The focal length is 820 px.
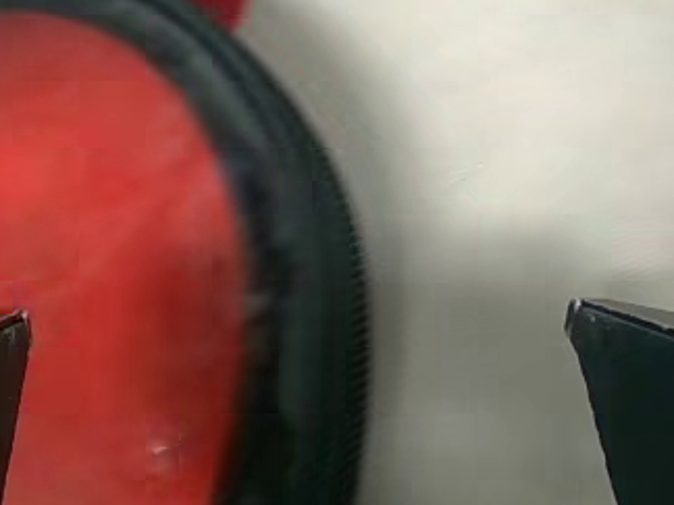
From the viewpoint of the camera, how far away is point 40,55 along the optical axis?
0.154m

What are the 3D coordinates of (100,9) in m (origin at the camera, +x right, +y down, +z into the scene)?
(-0.045, -0.047, 0.151)

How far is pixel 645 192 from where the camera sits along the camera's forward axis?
0.129 meters

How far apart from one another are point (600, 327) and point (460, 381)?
0.027 meters

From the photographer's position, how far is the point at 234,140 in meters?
0.133

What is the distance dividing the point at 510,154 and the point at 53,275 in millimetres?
78

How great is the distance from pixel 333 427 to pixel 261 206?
0.116ft

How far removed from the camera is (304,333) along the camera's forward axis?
4.73 inches

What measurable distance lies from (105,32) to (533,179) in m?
0.081

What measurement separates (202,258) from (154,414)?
0.025 meters

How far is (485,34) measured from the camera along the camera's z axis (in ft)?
0.468

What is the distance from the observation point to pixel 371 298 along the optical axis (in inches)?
5.12

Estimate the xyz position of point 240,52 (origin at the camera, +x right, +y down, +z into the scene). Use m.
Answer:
(-0.016, -0.034, 0.138)

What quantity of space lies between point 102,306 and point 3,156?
0.136ft

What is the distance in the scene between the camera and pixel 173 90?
0.460 ft

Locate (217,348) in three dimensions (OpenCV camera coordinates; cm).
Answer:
(-1.8, 1.4, 12.2)

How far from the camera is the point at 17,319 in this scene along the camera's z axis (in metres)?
0.096

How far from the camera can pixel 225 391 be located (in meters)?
0.120
